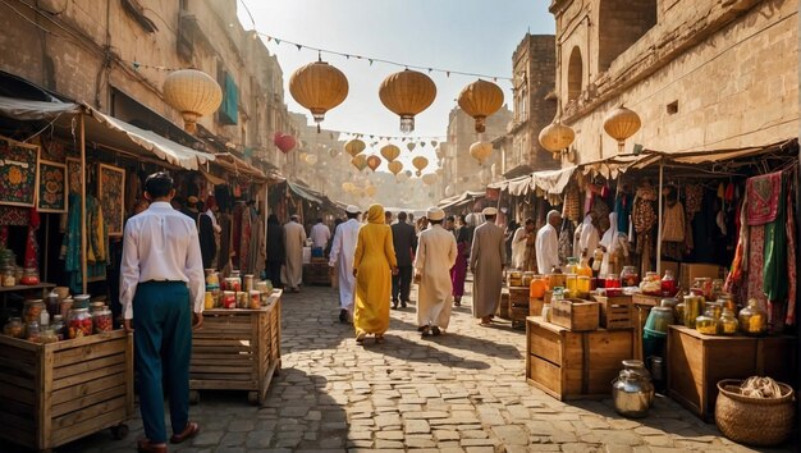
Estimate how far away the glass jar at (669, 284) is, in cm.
578.9
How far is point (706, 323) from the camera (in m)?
4.56
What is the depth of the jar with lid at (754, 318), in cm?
448.8
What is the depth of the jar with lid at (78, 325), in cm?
366.0
